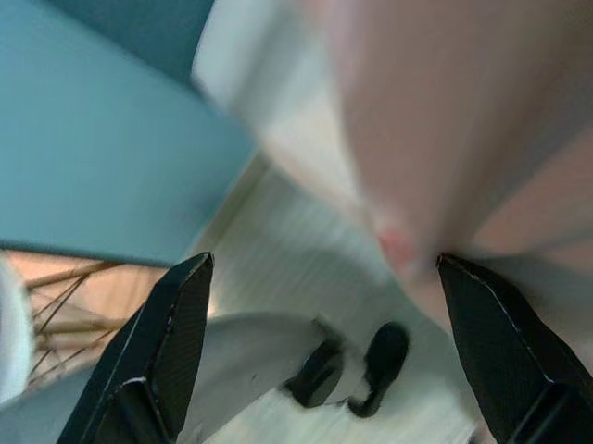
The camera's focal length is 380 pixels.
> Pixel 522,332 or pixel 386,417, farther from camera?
Pixel 386,417
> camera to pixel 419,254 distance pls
11 centimeters
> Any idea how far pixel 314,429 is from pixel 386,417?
16 centimeters
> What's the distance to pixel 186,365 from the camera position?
8 centimeters
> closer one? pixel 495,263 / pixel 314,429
Pixel 495,263
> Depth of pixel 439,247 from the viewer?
10 centimeters
